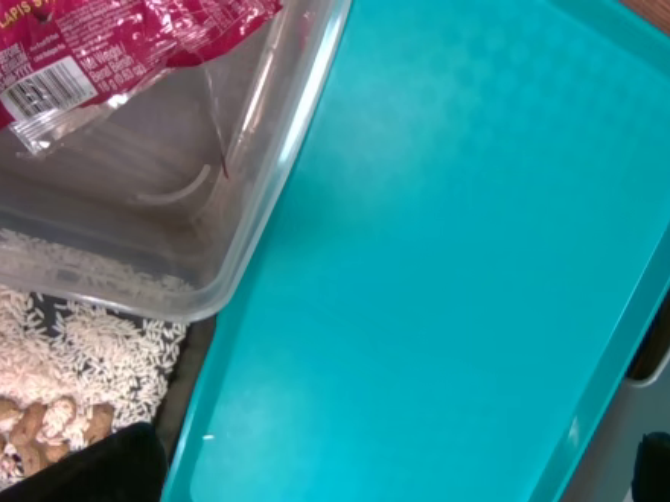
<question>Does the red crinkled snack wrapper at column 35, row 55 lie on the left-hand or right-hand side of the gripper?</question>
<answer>Left for the red crinkled snack wrapper at column 35, row 55.</answer>
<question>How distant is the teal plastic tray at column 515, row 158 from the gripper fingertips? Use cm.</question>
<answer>Looks like 25.6 cm.</answer>
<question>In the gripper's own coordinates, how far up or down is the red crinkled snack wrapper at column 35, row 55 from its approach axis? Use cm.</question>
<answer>The gripper should go 6.5 cm up.</answer>
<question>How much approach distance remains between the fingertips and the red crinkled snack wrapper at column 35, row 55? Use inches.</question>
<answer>Still 5.6 in.</answer>
